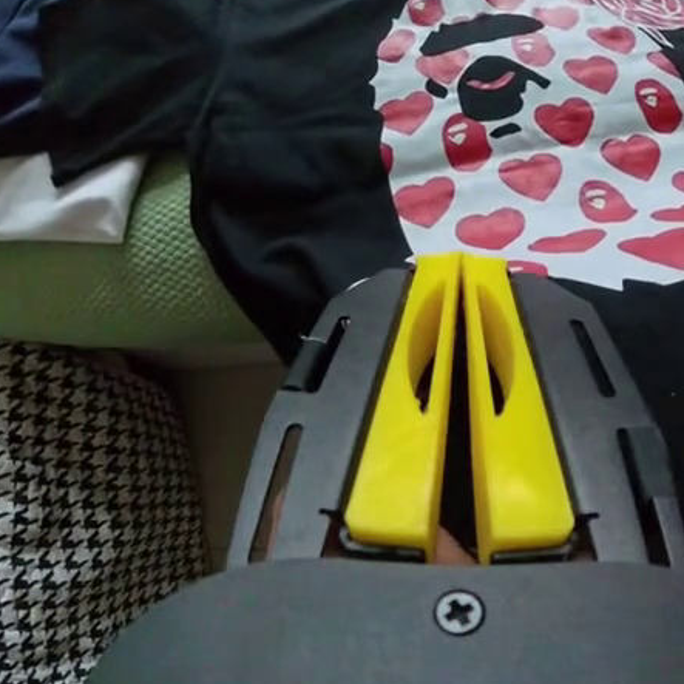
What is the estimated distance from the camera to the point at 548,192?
23.0 cm

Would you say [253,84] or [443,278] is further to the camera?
[253,84]

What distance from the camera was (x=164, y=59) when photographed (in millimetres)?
310

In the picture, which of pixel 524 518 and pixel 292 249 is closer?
pixel 524 518

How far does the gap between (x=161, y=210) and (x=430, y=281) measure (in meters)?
0.278

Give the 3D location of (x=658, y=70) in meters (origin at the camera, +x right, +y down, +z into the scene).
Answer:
(0.217, -0.195, 0.210)

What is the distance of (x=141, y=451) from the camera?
0.618 meters

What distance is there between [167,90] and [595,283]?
34.7 cm

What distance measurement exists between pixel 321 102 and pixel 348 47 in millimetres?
59

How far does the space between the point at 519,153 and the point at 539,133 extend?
0.020m

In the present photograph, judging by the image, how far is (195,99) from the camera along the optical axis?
30.9 cm

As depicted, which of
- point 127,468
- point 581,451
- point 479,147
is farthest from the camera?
point 127,468

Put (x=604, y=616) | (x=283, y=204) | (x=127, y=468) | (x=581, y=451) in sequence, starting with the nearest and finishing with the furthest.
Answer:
(x=604, y=616) < (x=581, y=451) < (x=283, y=204) < (x=127, y=468)

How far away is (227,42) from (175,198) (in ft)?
0.473

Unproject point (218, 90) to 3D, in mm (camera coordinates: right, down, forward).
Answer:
(-109, -192, 308)

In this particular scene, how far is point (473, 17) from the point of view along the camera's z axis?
0.272 metres

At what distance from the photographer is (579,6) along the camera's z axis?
9.74 inches

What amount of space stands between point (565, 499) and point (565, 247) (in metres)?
0.154

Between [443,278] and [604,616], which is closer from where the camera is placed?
[604,616]

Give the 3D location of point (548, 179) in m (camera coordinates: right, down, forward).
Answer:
(0.125, -0.100, 0.232)

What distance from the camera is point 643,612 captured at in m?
0.043

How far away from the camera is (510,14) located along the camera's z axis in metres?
0.262

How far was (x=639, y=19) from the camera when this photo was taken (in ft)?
0.744
